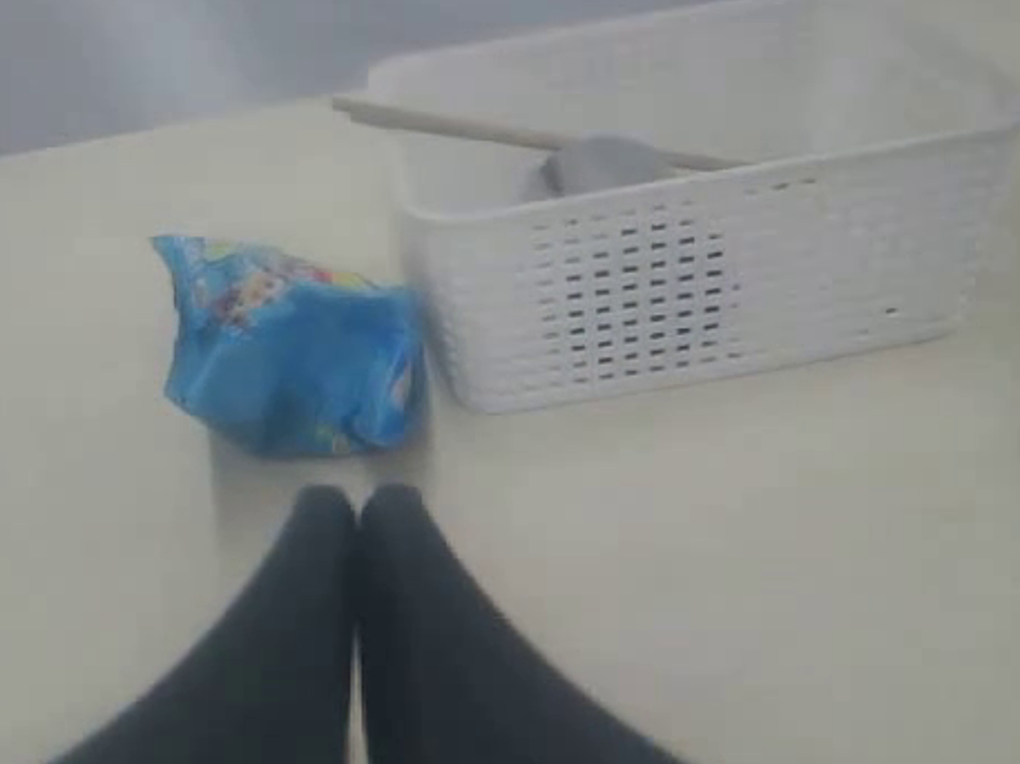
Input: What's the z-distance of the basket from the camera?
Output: The depth at the basket is 0.391 meters.
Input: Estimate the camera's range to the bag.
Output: Relative to the camera, the bag sits at a depth of 0.371 meters.
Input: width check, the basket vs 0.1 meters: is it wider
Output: yes
